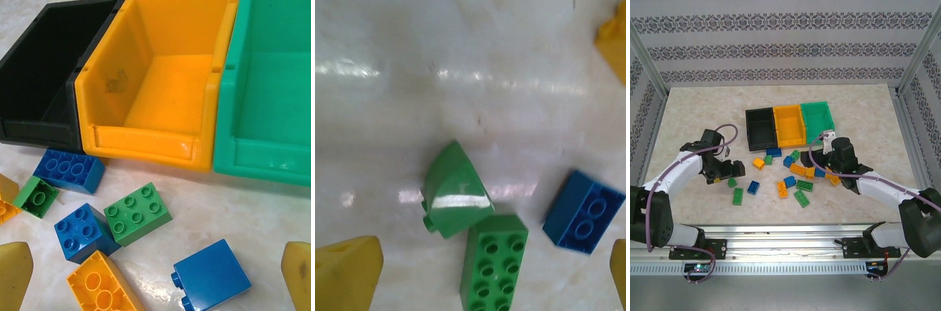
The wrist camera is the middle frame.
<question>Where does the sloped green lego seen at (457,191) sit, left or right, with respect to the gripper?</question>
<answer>Left.</answer>
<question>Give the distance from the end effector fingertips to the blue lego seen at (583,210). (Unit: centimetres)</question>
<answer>8.6 centimetres.</answer>
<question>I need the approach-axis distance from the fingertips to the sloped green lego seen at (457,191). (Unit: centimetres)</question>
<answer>3.0 centimetres.</answer>
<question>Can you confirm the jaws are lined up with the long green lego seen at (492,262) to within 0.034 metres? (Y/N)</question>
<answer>N.</answer>
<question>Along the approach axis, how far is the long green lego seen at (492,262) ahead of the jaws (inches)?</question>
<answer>1.6 inches.</answer>
